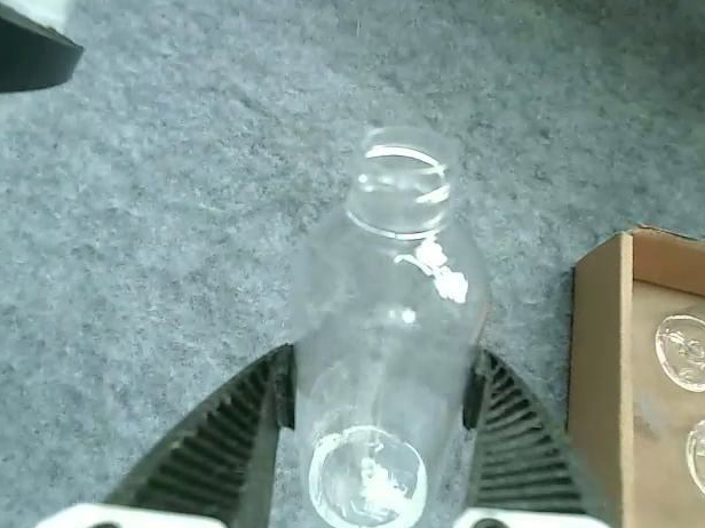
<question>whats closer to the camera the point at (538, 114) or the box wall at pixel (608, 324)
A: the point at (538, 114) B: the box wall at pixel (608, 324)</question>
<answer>B: the box wall at pixel (608, 324)</answer>
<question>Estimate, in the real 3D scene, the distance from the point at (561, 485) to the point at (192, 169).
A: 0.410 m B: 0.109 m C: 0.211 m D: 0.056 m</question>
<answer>C: 0.211 m</answer>
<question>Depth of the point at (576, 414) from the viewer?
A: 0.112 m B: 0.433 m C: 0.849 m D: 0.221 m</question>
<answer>D: 0.221 m</answer>
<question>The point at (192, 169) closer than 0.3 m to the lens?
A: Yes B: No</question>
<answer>A: Yes</answer>
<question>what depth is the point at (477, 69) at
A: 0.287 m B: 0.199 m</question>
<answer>A: 0.287 m</answer>
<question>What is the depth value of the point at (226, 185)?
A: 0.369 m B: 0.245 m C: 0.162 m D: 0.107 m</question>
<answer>B: 0.245 m</answer>
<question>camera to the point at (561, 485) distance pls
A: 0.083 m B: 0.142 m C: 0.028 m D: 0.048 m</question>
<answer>A: 0.083 m</answer>
